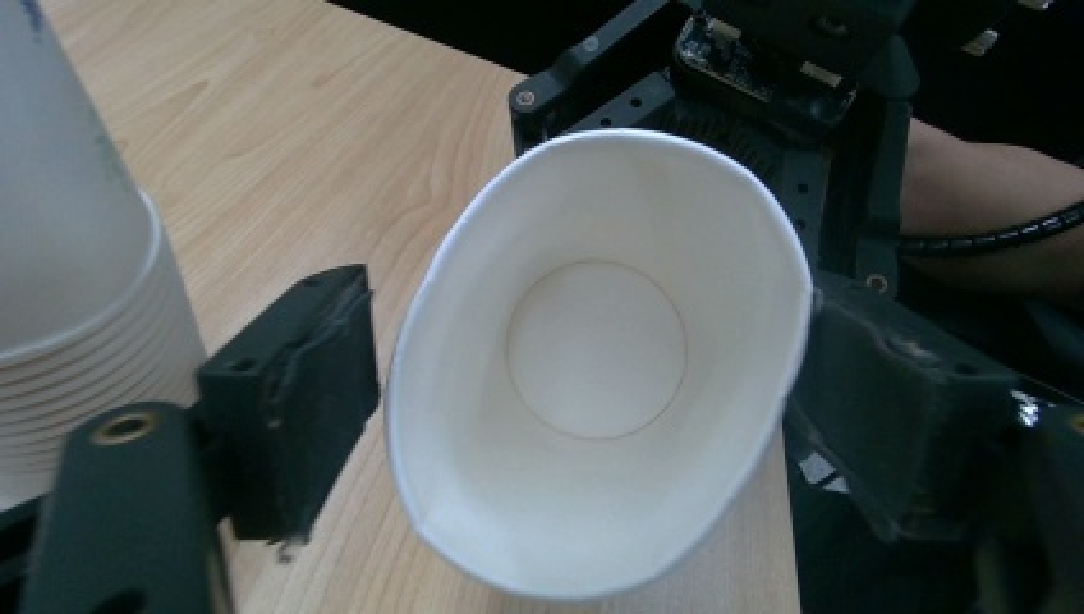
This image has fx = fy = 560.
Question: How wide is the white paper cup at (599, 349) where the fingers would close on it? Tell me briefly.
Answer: I'd estimate 6.5 cm.

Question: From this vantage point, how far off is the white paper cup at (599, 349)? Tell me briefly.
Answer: 12.3 cm.

